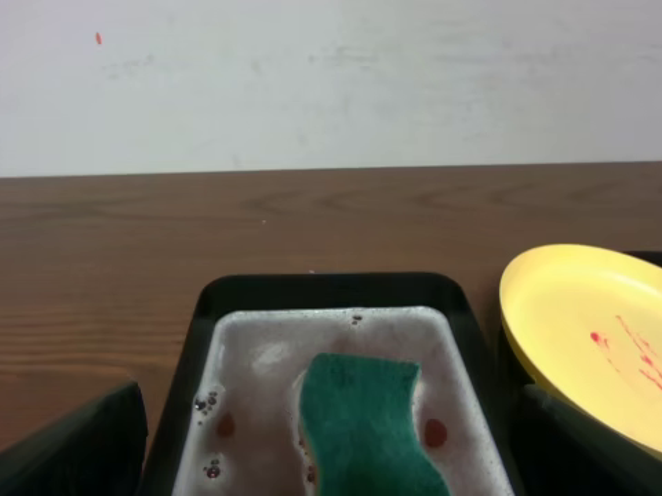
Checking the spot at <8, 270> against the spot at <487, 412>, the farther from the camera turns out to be the spot at <8, 270>.
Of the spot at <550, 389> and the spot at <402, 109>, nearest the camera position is the spot at <550, 389>.
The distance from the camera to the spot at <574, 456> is 7 centimeters.
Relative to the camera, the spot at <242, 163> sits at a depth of 58 centimeters.
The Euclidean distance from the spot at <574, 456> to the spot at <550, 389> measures 22 centimeters.
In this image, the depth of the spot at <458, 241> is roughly 45 centimeters.
